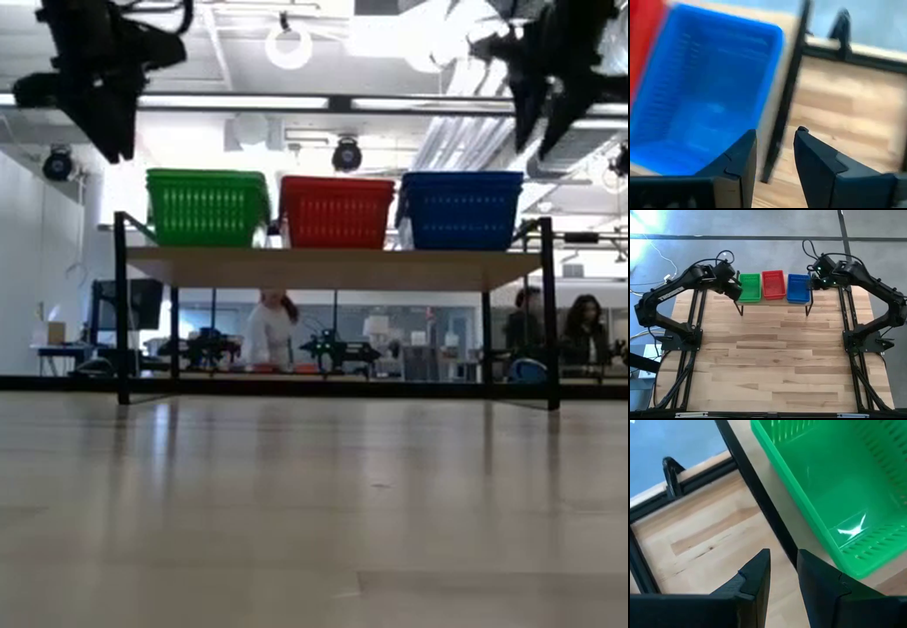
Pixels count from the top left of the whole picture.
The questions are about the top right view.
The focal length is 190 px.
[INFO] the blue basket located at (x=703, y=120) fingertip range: 0.130 metres
